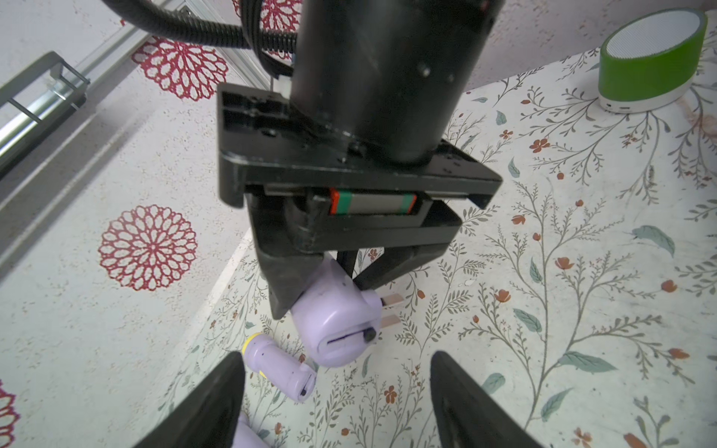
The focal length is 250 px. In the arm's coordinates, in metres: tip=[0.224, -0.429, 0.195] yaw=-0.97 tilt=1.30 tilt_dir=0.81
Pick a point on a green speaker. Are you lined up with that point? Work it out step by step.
Green speaker: pixel (638, 61)
Spot straight below the gripper: (477, 423)
Gap right in the picture: about 0.231 m
Gap up in the picture: about 0.219 m
Picture right, in the arm's axes = (cos(yaw), sin(yaw)) = (cos(-0.97), sin(-0.97)) = (0.565, -0.825)
Picture up, in the arm's axes = (-sin(yaw), cos(yaw)) = (0.825, 0.565)
Move = gap right * picture right + gap up * picture up = 0.231 * (0.565, -0.825) + 0.219 * (0.825, 0.565) = (0.311, -0.067) m
Target = tip + move = (0.224, -0.429) + (0.311, -0.067) = (0.535, -0.496) m
Length of the move = sqrt(0.311^2 + (-0.067)^2) = 0.318 m
Lined up (within 0.02 m)? 0.318 >= 0.02, so no
